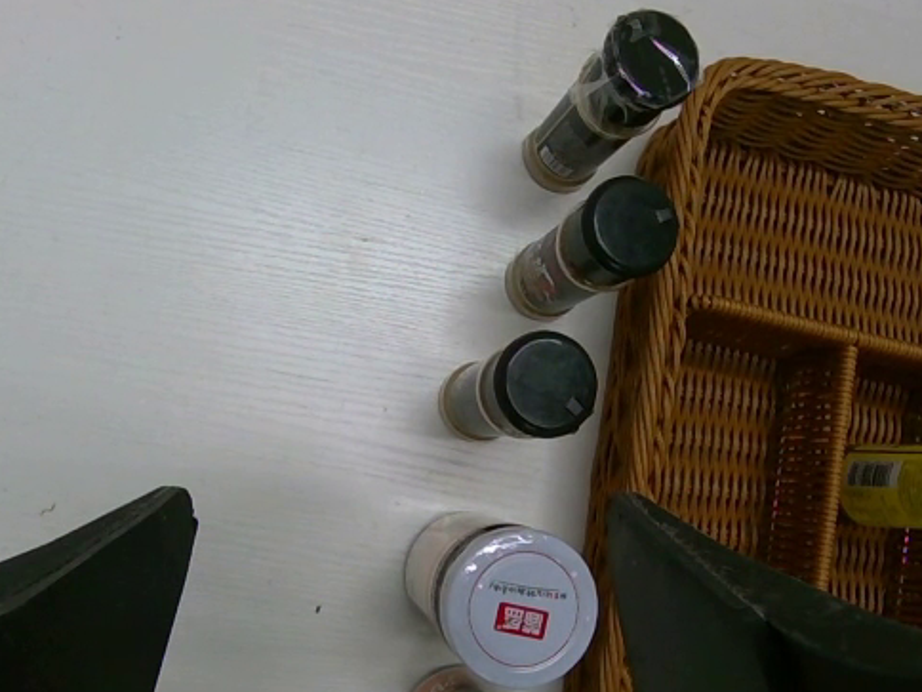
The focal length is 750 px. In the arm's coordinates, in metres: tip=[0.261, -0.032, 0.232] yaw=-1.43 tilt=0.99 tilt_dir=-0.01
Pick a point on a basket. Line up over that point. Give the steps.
Basket: at (848, 296)
Going straight down, the gripper lands at: (311, 495)
Offset right in the picture ~ 0.300 m
Offset up in the picture ~ 0.113 m
Picture right, in the arm's axes = (cos(yaw), sin(yaw)) = (cos(-1.43), sin(-1.43)) = (0.140, -0.990)
Picture up, in the arm's axes = (-sin(yaw), cos(yaw)) = (0.990, 0.140)
Move = offset right * picture right + offset up * picture up = 0.300 * (0.140, -0.990) + 0.113 * (0.990, 0.140) = (0.154, -0.281) m
Target = tip + move = (0.261, -0.032) + (0.154, -0.281) = (0.415, -0.313) m
Length of the move = sqrt(0.154**2 + (-0.281)**2) = 0.320 m
Lined up already (within 0.02 m)? 0.320 >= 0.02, so no
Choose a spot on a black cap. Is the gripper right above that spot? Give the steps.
Black cap: at (543, 382)
Going straight down, the gripper lands at: (311, 495)
Offset right in the picture ~ 0.078 m
Offset up in the picture ~ 0.044 m
Picture right, in the arm's axes = (cos(yaw), sin(yaw)) = (cos(-1.43), sin(-1.43)) = (0.140, -0.990)
Picture up, in the arm's axes = (-sin(yaw), cos(yaw)) = (0.990, 0.140)
Move = offset right * picture right + offset up * picture up = 0.078 * (0.140, -0.990) + 0.044 * (0.990, 0.140) = (0.054, -0.071) m
Target = tip + move = (0.261, -0.032) + (0.054, -0.071) = (0.315, -0.103) m
Length of the move = sqrt(0.054**2 + (-0.071)**2) = 0.089 m
Lined up (within 0.02 m)? 0.089 >= 0.02, so no
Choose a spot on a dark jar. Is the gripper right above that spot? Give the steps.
Dark jar: at (641, 73)
Going straight down, the gripper lands at: (311, 495)
Offset right in the picture ~ 0.117 m
Offset up in the picture ~ 0.165 m
Picture right, in the arm's axes = (cos(yaw), sin(yaw)) = (cos(-1.43), sin(-1.43)) = (0.140, -0.990)
Picture up, in the arm's axes = (-sin(yaw), cos(yaw)) = (0.990, 0.140)
Move = offset right * picture right + offset up * picture up = 0.117 * (0.140, -0.990) + 0.165 * (0.990, 0.140) = (0.180, -0.093) m
Target = tip + move = (0.261, -0.032) + (0.180, -0.093) = (0.441, -0.125) m
Length of the move = sqrt(0.180**2 + (-0.093)**2) = 0.203 m
Lined up (within 0.02 m)? 0.203 >= 0.02, so no
